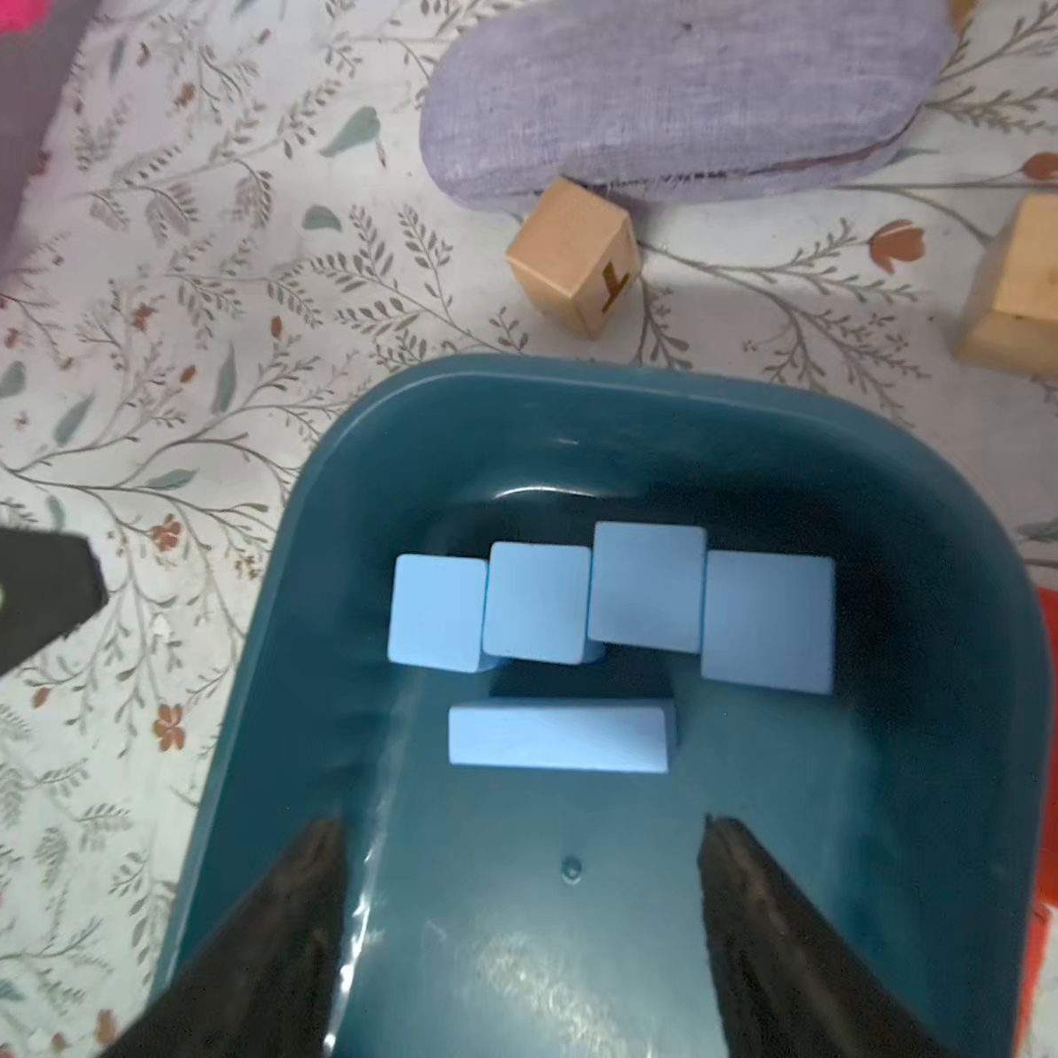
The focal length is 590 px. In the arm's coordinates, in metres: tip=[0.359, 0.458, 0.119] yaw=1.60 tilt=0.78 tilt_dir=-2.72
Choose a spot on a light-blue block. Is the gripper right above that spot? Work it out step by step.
Light-blue block: pixel (769, 629)
Going straight down, the gripper lands at: (636, 773)
Error right in the image ≈ 0.040 m
Error up in the image ≈ 0.037 m
Image right, in the arm's axes = (cos(yaw), sin(yaw)) = (cos(1.60), sin(1.60)) = (-0.029, 1.000)
Image up, in the arm's axes = (-sin(yaw), cos(yaw)) = (-1.000, -0.029)
Move = error right · image right + error up · image up = 0.040 · (-0.029, 1.000) + 0.037 · (-1.000, -0.029) = (-0.038, 0.039) m
Target = tip + move = (0.359, 0.458) + (-0.038, 0.039) = (0.321, 0.497) m
Distance to move = √((-0.038)² + 0.039²) = 0.054 m
Lined up (within 0.02 m)? 0.054 ≥ 0.02, so no
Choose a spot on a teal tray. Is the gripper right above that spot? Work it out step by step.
Teal tray: pixel (886, 780)
Going straight down, the gripper lands at: (636, 773)
Error right in the image ≈ 0.065 m
Error up in the image ≈ 0.003 m
Image right, in the arm's axes = (cos(yaw), sin(yaw)) = (cos(1.60), sin(1.60)) = (-0.029, 1.000)
Image up, in the arm's axes = (-sin(yaw), cos(yaw)) = (-1.000, -0.029)
Move = error right · image right + error up · image up = 0.065 · (-0.029, 1.000) + 0.003 · (-1.000, -0.029) = (-0.005, 0.065) m
Target = tip + move = (0.359, 0.458) + (-0.005, 0.065) = (0.354, 0.523) m
Distance to move = √((-0.005)² + 0.065²) = 0.065 m
Lined up (within 0.02 m)? 0.065 ≥ 0.02, so no
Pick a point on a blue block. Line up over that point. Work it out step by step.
Blue block: pixel (540, 575)
Going straight down, the gripper lands at: (636, 773)
Error right in the image ≈ -0.018 m
Error up in the image ≈ 0.052 m
Image right, in the arm's axes = (cos(yaw), sin(yaw)) = (cos(1.60), sin(1.60)) = (-0.029, 1.000)
Image up, in the arm's axes = (-sin(yaw), cos(yaw)) = (-1.000, -0.029)
Move = error right · image right + error up · image up = -0.018 · (-0.029, 1.000) + 0.052 · (-1.000, -0.029) = (-0.051, -0.020) m
Target = tip + move = (0.359, 0.458) + (-0.051, -0.020) = (0.308, 0.438) m
Distance to move = √((-0.051)² + (-0.020)²) = 0.055 m
Lined up before moving (within 0.02 m)? 0.055 ≥ 0.02, so no
